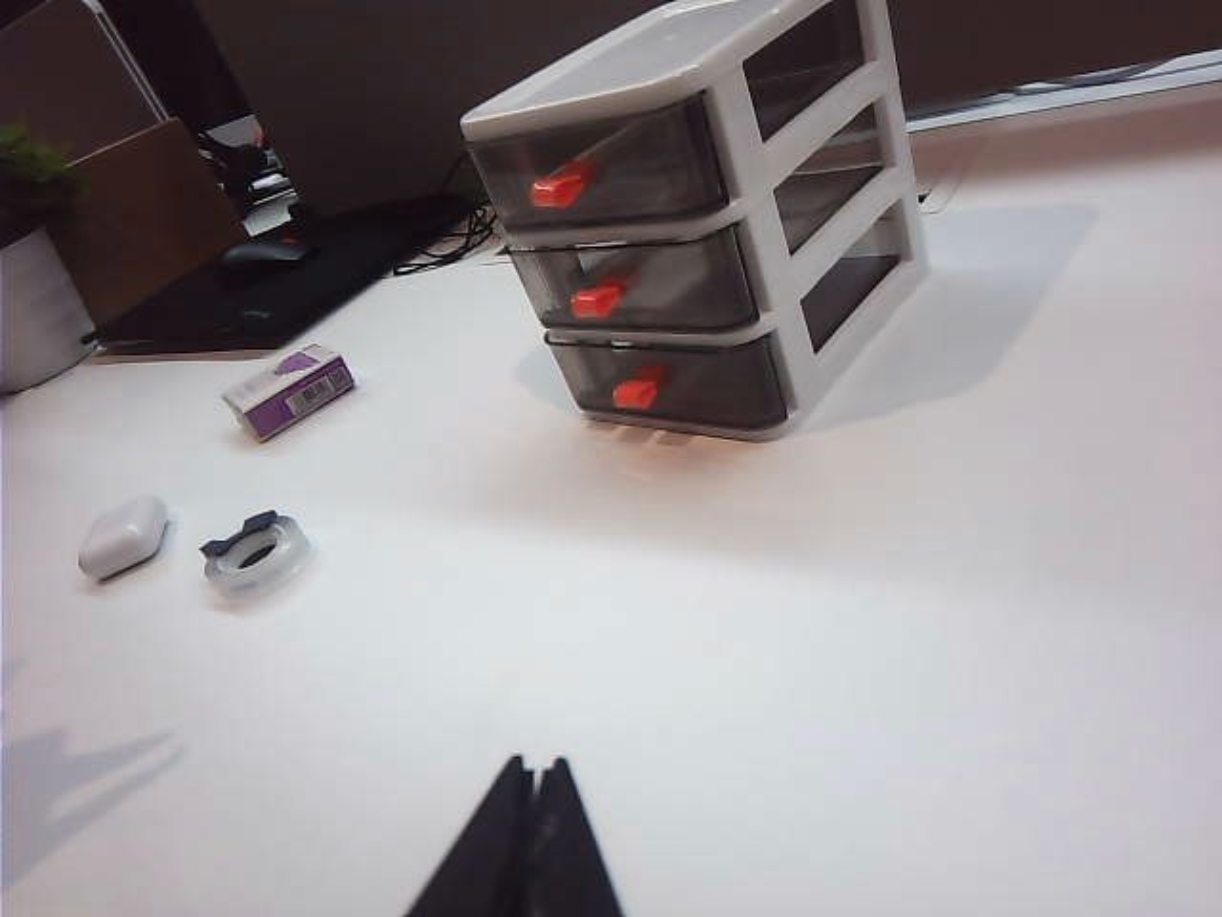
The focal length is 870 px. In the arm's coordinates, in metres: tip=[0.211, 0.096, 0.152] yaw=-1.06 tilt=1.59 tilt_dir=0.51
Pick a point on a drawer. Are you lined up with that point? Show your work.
Drawer: at (684, 283)
Going straight down, the gripper lands: below the picture
Error right in the picture ≈ 0.015 m
Error up in the picture ≈ 0.283 m
Picture right, in the arm's axes = (cos(yaw), sin(yaw)) = (cos(-1.06), sin(-1.06)) = (0.489, -0.872)
Picture up, in the arm's axes = (-sin(yaw), cos(yaw)) = (0.872, 0.489)
Move = error right × picture right + error up × picture up = 0.015 × (0.489, -0.872) + 0.283 × (0.872, 0.489) = (0.254, 0.125) m
Goal = tip + move = (0.211, 0.096) + (0.254, 0.125) = (0.465, 0.221) m
Distance to move = √(0.254² + 0.125²) = 0.283 m
Lined up (within 0.02 m)? 0.283 ≥ 0.02, so no
